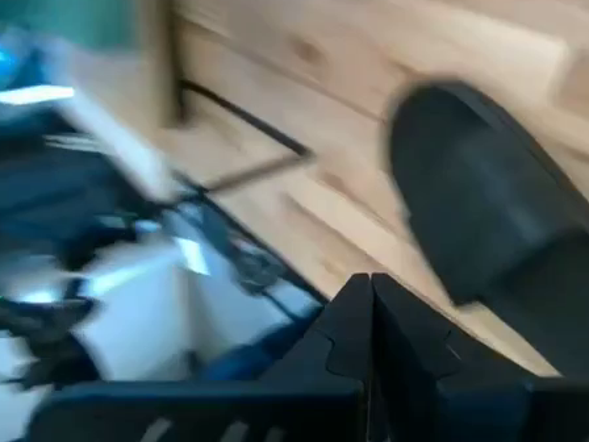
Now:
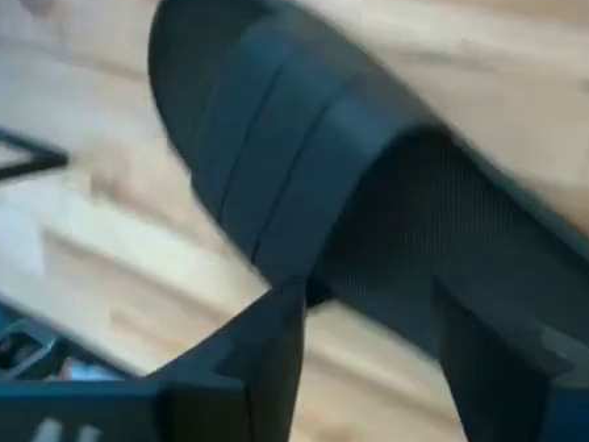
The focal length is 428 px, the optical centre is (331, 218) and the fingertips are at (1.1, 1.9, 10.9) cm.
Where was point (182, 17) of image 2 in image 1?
[419, 111]
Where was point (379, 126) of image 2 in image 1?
[540, 229]
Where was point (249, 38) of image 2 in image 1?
[466, 150]
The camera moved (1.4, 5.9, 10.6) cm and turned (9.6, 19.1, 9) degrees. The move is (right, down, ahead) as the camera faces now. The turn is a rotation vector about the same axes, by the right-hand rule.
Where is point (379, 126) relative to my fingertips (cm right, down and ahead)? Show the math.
Same point in image 1: (540, 229)
Lens distortion: small
Without the rotation = (540, 229) rotated by (-9.6, -19.1, -9) degrees = (389, 278)
Parallax in y = 278 - 126 = 152 px
Pixels from centre = 278 - 218 = 60 px
Depth = (focal length * move down - pixels from centre * move ahead) / parallax = (428 * 5.9 - 60 * 10.6) / 152 = (2525.2 - 636) / 152 = 1889.2 / 152 = 12.4 cm
Right of the camera = (x - centre x) * depth / focal length = (379 - 331) * 12.4 / 428 = 1.4 cm
Down from the camera = (y - centre y) * depth / focal length = (126 - 218) * 12.4 / 428 = -2.7 cm
From the fingertips = (right, down, depth) - fingertips = (1.4, -2.7, 12.4) - (1.1, 1.9, 10.9) = (0.3, -4.6, 1.5) cm
Between the fingers? no
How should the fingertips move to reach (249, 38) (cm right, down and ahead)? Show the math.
Same point in image 1: (466, 150)
Lens distortion: small
Without the rotation = (466, 150) rotated by (-9.6, -19.1, -9) degrees = (313, 216)
Parallax in y = 216 - 38 = 178 px
Pixels from centre = 216 - 218 = -2 px
Depth = (focal length * move down - pixels from centre * move ahead) / parallax = (428 * 5.9 - (-2) * 10.6) / 178 = (2525.2 - (-21.2)) / 178 = 2546.4 / 178 = 14.3 cm
Right of the camera = (x - centre x) * depth / focal length = (249 - 331) * 14.3 / 428 = -2.7 cm
Down from the camera = (y - centre y) * depth / focal length = (38 - 218) * 14.3 / 428 = -6.0 cm
From the fingertips = (right, down, depth) - fingertips = (-2.7, -6.0, 14.3) - (1.1, 1.9, 10.9) = (-3.8, -7.9, 3.4) cm
Between the fingers? no
